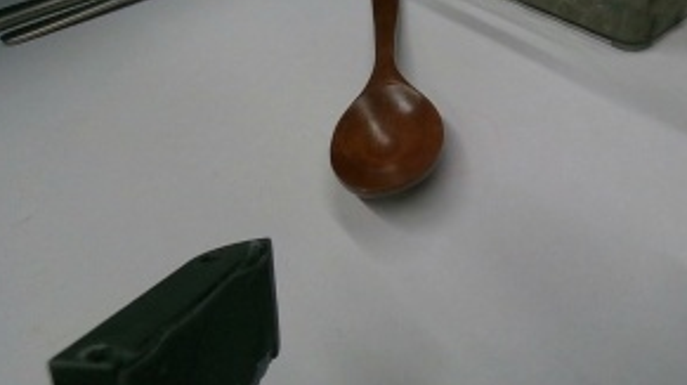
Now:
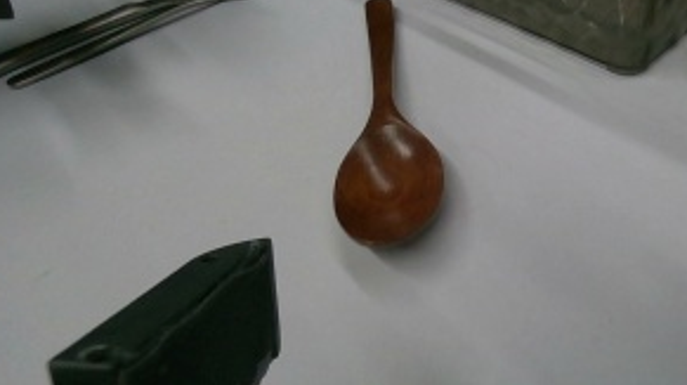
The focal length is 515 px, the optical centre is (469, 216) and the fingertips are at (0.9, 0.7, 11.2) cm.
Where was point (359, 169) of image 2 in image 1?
[358, 124]
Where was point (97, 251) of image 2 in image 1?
[83, 199]
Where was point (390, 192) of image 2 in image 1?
[388, 147]
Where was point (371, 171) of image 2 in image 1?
[370, 126]
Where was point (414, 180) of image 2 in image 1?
[412, 139]
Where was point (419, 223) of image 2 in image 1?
[415, 176]
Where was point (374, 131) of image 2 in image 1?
[375, 90]
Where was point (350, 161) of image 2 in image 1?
[349, 116]
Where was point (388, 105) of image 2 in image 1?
[390, 68]
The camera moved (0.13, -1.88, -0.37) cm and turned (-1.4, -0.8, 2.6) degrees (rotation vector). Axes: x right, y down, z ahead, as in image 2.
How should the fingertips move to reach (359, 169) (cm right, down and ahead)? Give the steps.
Same point in image 1: (358, 124)
Lens distortion: small
Corrected for the turn = (358, 124) rotated by (1.4, 0.8, -2.6) degrees = (361, 116)
Shift in y = 116 - 169 = -53 px
Pixels from centre = 116 - 216 = -100 px
Depth = (focal length * move down - pixels from centre * move ahead) / shift = (515 * (-1.88) - (-100) * (-0.37)) / (-53) = (-968.2 - 37) / (-53) = -1005.2 / (-53) = 19.0 cm
Right of the camera = (x - centre x) * depth / focal length = (359 - 469) * 19.0 / 515 = -4.1 cm
Down from the camera = (y - centre y) * depth / focal length = (169 - 216) * 19.0 / 515 = -1.7 cm
From the fingertips = (right, down, depth) - fingertips = (-4.1, -1.7, 19.0) - (0.9, 0.7, 11.2) = (-5.0, -2.4, 7.8) cm
Is that point where the fingertips would close? no
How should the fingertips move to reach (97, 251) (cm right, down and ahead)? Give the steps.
Same point in image 1: (83, 199)
Lens distortion: small
Corrected for the turn = (83, 199) rotated by (1.4, 0.8, -2.6) degrees = (93, 204)
Shift in y = 204 - 251 = -47 px
Pixels from centre = 204 - 216 = -12 px
Depth = (focal length * move down - pixels from centre * move ahead) / shift = (515 * (-1.88) - (-12) * (-0.37)) / (-47) = (-968.2 - 4.44) / (-47) = -972.64 / (-47) = 20.7 cm
Right of the camera = (x - centre x) * depth / focal length = (97 - 469) * 20.7 / 515 = -15.0 cm
Down from the camera = (y - centre y) * depth / focal length = (251 - 216) * 20.7 / 515 = 1.4 cm
From the fingertips = (right, down, depth) - fingertips = (-15.0, 1.4, 20.7) - (0.9, 0.7, 11.2) = (-15.9, 0.7, 9.5) cm
Is that point where the fingertips would close? no
